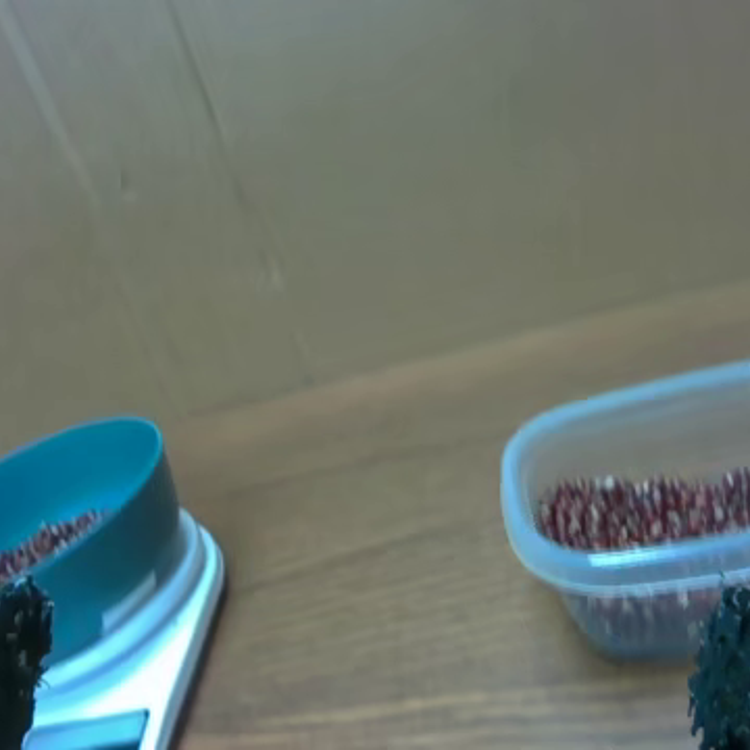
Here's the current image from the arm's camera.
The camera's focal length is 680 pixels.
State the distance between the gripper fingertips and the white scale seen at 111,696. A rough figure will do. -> 30 centimeters.
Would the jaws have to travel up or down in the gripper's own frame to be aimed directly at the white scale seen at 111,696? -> Down.
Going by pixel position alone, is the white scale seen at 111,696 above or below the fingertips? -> Below.
